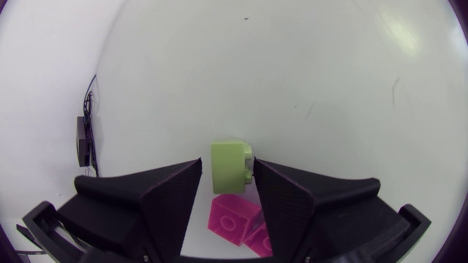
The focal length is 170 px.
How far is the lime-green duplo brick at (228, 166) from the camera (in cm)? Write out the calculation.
Actual span ≈ 1.9 cm
Edges: (212, 166), (246, 166)
Span in the image = 246 - 212 = 34 px
Distance from the camera = focal length × actual span / span in the image = 170 × 1.9 / 34 = 9.5 cm
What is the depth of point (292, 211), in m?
0.051
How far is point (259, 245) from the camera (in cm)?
8.9
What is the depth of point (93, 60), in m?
0.408
